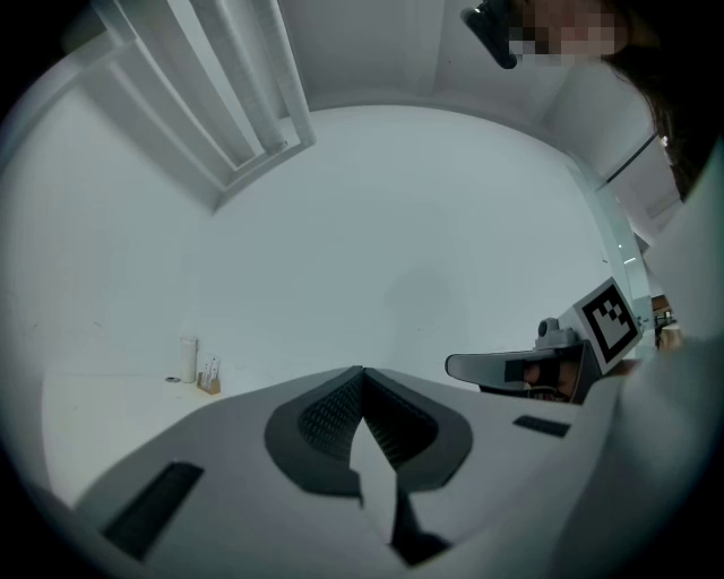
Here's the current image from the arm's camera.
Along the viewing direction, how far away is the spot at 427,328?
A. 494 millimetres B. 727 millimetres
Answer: A
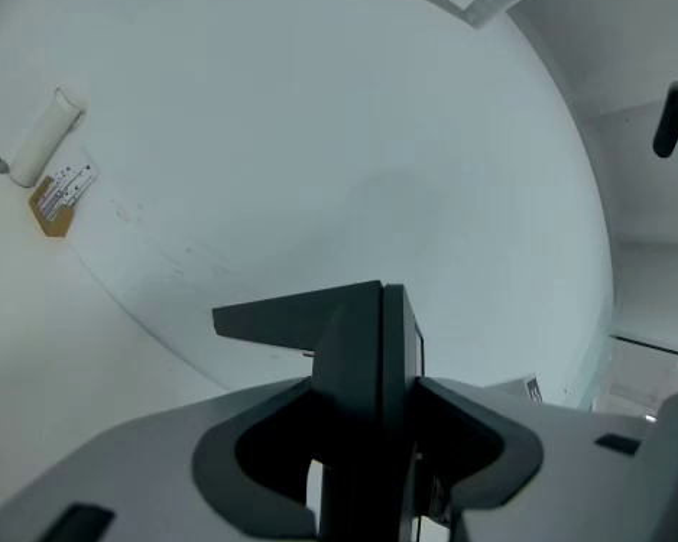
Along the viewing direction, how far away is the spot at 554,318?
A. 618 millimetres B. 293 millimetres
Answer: A
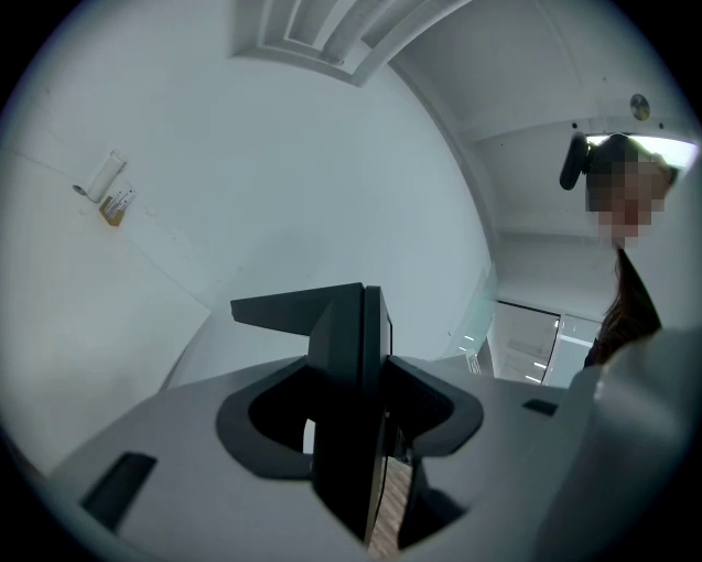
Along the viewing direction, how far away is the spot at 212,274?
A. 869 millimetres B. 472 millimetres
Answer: B
